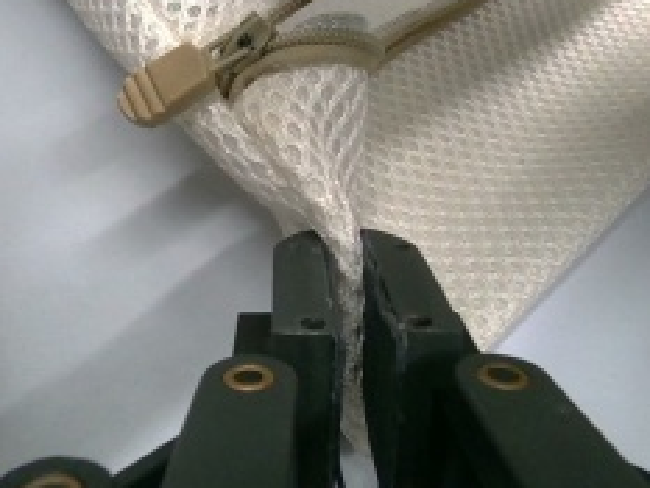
Operator: Not the pixel distance, the real one: how far is the spot at pixel (68, 143) from the spot at pixel (246, 149), in inches? Reply in plain English.
Robot: As the crow flies, the spot at pixel (68, 143) to the spot at pixel (246, 149) is 2.0 inches.
Operator: Can you tell how far the spot at pixel (246, 149) is from the camera, in inches? Reply in plain English.
Robot: The camera is separated from the spot at pixel (246, 149) by 3.6 inches.
Operator: is the spot at pixel (302, 34) more distant from the lens than the spot at pixel (648, 336)
Robot: No
Operator: is the spot at pixel (68, 143) further away than 2.3 inches from cam
Robot: Yes
Operator: Give me the direct distance from the spot at pixel (447, 191) to the spot at pixel (140, 327). I need it in inches. Reply in plain English.
Robot: Going straight from the spot at pixel (447, 191) to the spot at pixel (140, 327) covers 2.5 inches.
Operator: what depth is the spot at pixel (82, 305) at
I need it in inches. Reply in plain English.
Robot: The distance from the camera to the spot at pixel (82, 305) is 4.1 inches.
Operator: Let me check the distance from the spot at pixel (82, 305) to the spot at pixel (302, 34). I need it in inches. Reply in plain English.
Robot: Straight-line distance, the spot at pixel (82, 305) to the spot at pixel (302, 34): 2.3 inches.
